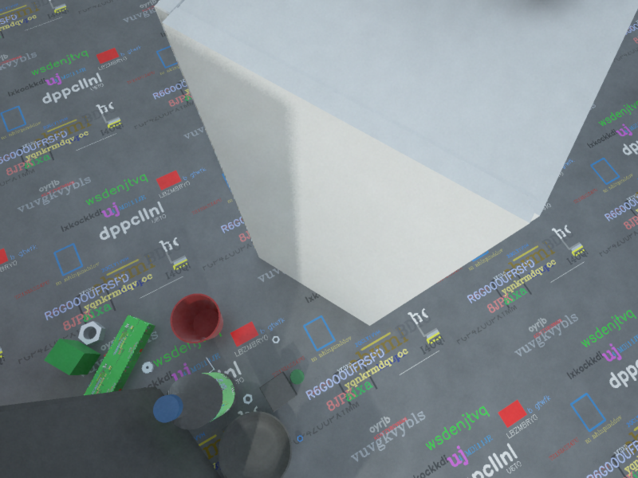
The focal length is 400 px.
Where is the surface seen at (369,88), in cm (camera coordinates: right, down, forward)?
(3.3, -9.7, 26.1)

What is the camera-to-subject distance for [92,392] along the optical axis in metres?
0.723

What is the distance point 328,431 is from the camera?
75.1cm

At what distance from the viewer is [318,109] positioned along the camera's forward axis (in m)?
0.256

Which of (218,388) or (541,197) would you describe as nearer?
(541,197)

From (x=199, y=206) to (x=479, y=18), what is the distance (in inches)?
27.84

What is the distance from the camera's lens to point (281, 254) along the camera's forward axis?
2.281 feet

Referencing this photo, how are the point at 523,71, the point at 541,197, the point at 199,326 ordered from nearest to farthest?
the point at 541,197, the point at 523,71, the point at 199,326

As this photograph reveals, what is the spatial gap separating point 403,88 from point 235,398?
657mm

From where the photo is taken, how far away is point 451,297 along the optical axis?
0.836 metres

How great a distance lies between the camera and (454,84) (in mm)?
264

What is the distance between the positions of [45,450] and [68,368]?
1.249 ft

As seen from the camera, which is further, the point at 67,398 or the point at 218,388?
the point at 218,388

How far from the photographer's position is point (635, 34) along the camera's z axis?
3.500ft

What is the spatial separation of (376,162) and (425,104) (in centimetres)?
4.7

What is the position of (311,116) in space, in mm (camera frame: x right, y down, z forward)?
(-5, -81, 268)

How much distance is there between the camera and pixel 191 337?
2.449 feet
